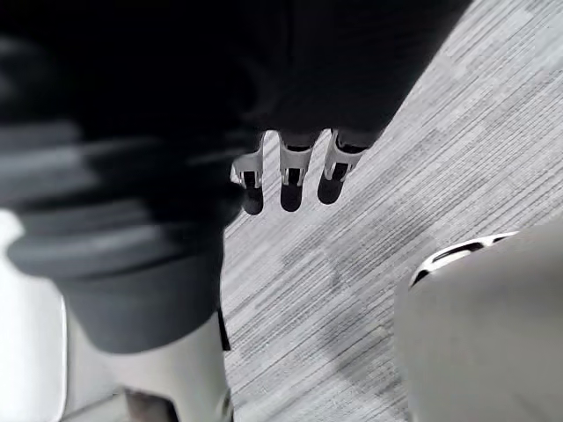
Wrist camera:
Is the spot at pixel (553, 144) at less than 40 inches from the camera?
Yes.
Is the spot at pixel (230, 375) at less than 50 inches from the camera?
Yes.
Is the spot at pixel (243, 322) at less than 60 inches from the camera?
Yes.
